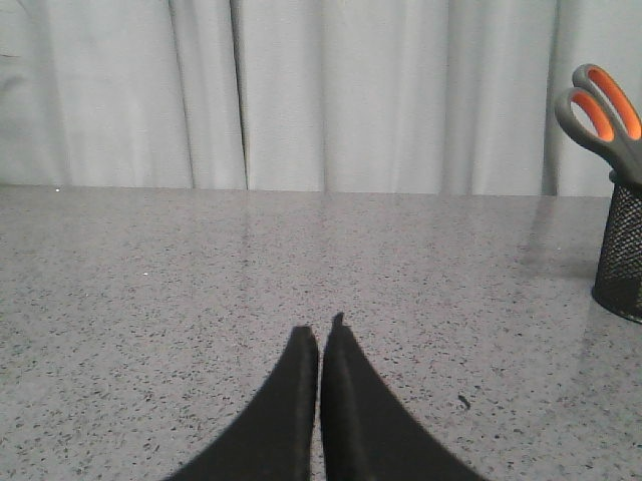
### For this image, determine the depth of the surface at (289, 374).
Around 8.8cm

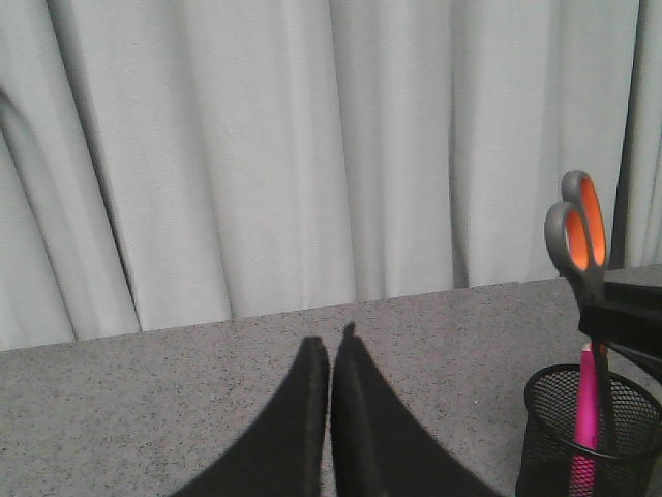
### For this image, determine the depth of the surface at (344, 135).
Around 58.8cm

